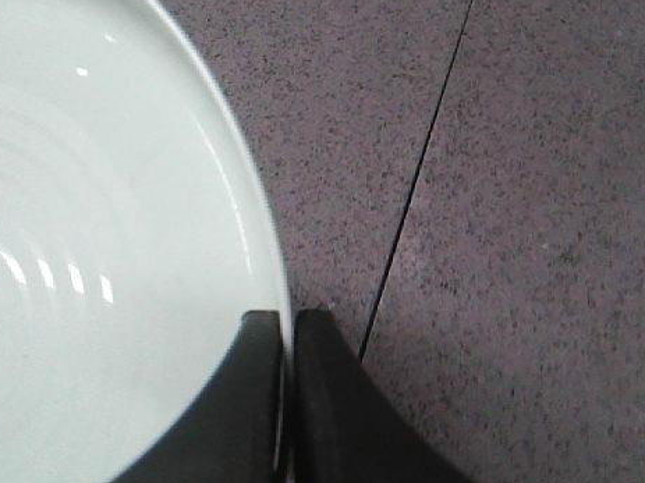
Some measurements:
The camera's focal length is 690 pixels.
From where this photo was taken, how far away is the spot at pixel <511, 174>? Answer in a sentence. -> The spot at pixel <511, 174> appears at a camera distance of 15.2 inches.
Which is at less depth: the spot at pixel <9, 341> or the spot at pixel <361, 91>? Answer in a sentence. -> Looking at the spot at pixel <9, 341> and the spot at pixel <361, 91>, the camera sits closer to the spot at pixel <9, 341>.
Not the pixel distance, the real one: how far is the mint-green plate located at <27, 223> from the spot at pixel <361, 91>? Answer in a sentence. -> The actual distance between the mint-green plate located at <27, 223> and the spot at pixel <361, 91> is close to 11.9 inches.
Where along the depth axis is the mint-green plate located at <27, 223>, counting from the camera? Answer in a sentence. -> The mint-green plate located at <27, 223> has a depth from the camera of 6.0 inches.
